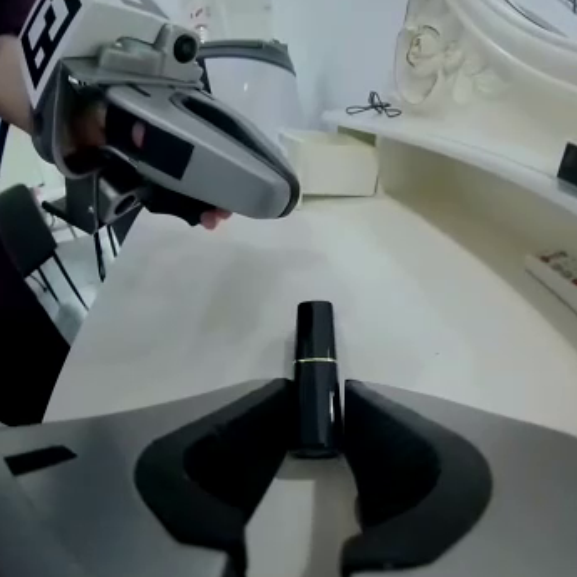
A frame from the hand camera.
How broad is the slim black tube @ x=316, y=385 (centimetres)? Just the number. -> 1.8
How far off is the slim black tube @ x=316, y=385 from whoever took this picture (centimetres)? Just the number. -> 9.4
